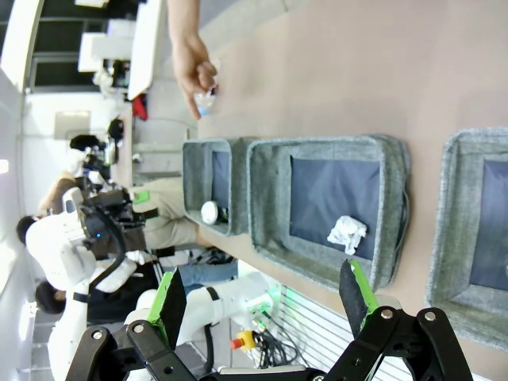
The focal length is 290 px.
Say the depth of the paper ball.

It's roughly 433 millimeters from the lens.

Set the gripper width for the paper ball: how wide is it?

Roughly 48 millimeters.

